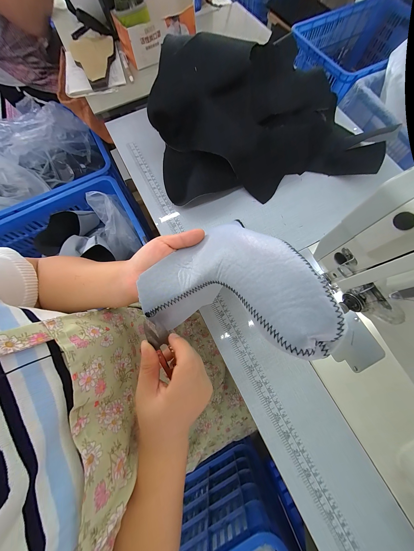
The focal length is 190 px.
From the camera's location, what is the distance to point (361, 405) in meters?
0.292

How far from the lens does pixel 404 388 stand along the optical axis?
0.292m

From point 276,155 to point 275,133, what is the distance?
3.7cm

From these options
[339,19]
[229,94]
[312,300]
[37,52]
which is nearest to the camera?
[312,300]

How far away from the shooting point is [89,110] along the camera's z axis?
0.536 metres

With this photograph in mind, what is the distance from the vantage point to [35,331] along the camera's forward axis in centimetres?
18.4

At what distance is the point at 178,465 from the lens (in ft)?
0.717

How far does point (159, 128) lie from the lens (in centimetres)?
33.6

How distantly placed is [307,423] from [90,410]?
0.995 ft

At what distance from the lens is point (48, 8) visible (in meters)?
0.559

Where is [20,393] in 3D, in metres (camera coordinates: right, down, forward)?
(-0.158, 0.100, 0.158)

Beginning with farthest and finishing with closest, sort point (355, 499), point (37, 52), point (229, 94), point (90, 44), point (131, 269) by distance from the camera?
point (37, 52), point (90, 44), point (229, 94), point (355, 499), point (131, 269)

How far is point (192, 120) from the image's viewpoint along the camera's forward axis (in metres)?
0.348

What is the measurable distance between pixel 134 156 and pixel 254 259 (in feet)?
1.450

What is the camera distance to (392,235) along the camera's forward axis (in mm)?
150

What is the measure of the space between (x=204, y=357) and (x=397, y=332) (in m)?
0.416

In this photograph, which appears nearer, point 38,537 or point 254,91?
point 38,537

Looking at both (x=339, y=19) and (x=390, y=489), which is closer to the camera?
(x=390, y=489)

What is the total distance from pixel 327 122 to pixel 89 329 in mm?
569

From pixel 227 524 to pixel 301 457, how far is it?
0.338 metres

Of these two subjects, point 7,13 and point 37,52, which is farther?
point 37,52

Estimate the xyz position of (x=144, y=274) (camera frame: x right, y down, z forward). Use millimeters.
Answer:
(-73, -1, 219)

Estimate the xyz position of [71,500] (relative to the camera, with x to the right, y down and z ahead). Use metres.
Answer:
(-0.112, 0.186, 0.154)
